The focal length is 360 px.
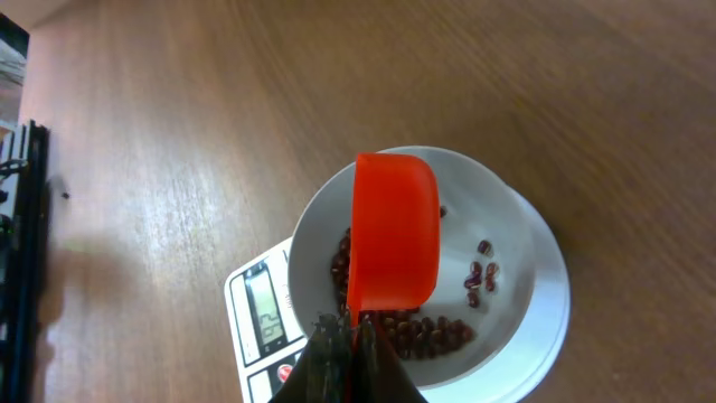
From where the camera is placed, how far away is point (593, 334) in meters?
0.206

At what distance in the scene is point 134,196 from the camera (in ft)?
1.282

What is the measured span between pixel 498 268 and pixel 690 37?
0.785 feet

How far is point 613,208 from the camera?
0.231 meters

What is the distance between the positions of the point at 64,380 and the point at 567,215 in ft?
1.411

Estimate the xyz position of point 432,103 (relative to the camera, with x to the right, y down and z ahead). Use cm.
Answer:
(6.7, -8.4, 31.3)

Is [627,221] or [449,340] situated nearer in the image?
[449,340]

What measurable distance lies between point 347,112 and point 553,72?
175 millimetres

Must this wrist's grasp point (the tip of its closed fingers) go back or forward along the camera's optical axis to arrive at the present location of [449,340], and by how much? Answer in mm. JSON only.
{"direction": "forward", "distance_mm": 93}

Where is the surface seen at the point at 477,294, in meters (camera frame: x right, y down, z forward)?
(0.065, 0.050, 0.193)

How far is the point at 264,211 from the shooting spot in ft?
1.060

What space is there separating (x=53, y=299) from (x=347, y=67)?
380mm

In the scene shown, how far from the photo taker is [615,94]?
263 mm

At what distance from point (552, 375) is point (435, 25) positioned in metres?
0.310

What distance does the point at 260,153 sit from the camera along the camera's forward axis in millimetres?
355

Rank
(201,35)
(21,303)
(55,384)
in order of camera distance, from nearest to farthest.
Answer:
(55,384), (21,303), (201,35)

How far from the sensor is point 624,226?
0.736ft

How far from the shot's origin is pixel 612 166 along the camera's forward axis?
0.794 feet

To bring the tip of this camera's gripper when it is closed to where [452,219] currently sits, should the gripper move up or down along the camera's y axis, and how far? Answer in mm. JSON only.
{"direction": "up", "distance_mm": 23}

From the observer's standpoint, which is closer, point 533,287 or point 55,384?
point 533,287

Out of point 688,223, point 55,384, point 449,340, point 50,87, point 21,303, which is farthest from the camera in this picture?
point 50,87

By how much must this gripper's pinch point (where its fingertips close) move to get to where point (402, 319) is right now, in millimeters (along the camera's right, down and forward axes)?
(26, 30, 105)

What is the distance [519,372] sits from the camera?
0.585ft

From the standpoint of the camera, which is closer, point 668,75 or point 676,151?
point 676,151

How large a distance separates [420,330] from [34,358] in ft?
1.232

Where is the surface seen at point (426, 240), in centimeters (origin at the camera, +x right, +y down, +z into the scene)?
(1.8, 1.0, 9.3)

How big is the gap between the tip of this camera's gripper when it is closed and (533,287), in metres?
0.090
